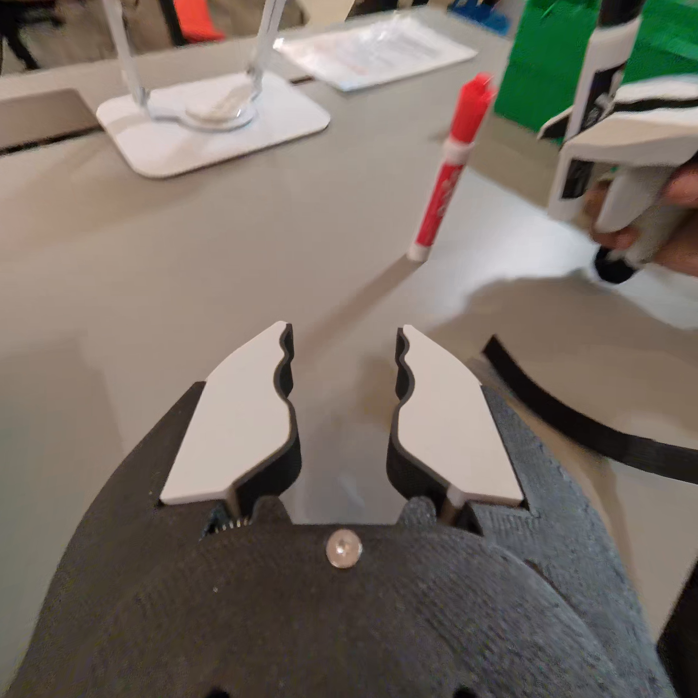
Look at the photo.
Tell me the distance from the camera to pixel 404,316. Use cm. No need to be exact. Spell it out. twenty-three centimetres
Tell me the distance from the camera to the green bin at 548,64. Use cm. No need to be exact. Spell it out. thirty-three centimetres
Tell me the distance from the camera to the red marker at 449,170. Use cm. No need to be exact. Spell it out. nineteen centimetres
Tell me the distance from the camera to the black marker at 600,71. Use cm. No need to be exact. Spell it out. fourteen centimetres
